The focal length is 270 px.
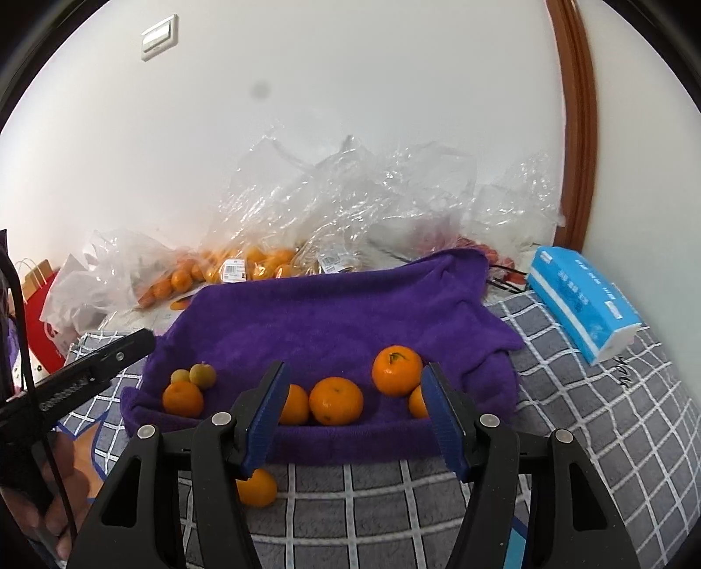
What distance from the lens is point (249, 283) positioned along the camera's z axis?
0.33 meters

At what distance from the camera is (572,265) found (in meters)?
0.24

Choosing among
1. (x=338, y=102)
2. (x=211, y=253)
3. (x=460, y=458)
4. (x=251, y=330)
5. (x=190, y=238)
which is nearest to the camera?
(x=460, y=458)

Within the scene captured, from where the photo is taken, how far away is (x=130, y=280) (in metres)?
0.31

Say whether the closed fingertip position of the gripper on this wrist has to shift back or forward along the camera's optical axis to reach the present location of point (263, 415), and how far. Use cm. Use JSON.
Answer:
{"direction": "back", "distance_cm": 5.0}

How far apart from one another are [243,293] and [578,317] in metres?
0.40

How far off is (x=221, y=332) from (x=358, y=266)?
196 millimetres

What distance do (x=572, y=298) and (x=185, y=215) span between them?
623 mm

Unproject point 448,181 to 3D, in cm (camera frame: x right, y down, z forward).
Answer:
(9.9, -12.3, 25.5)

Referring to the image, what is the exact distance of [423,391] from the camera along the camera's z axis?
10.6 cm

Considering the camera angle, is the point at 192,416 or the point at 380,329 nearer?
the point at 192,416

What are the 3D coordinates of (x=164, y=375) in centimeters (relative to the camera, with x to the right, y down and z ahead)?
(-19.6, 7.9, 21.8)

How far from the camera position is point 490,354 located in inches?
8.01

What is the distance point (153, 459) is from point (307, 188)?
38.8 cm

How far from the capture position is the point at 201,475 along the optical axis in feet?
0.16

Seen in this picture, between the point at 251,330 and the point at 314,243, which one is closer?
the point at 251,330

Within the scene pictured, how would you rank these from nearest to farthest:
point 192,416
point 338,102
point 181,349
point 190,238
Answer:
point 192,416
point 181,349
point 338,102
point 190,238

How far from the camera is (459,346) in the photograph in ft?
0.75

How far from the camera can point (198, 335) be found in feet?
0.92

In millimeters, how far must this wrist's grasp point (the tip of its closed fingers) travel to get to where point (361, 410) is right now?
82

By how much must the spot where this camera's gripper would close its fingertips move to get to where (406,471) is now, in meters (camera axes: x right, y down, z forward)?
(0.036, 0.090, 0.035)

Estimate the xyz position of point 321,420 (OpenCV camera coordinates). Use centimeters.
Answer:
(-2.5, 9.1, 18.6)

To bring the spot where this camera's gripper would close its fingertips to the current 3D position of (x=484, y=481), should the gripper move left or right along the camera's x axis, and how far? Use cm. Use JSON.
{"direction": "right", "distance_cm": 3.0}

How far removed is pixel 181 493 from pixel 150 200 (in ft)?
1.69

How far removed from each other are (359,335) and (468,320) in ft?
0.37

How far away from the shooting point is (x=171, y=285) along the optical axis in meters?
0.39
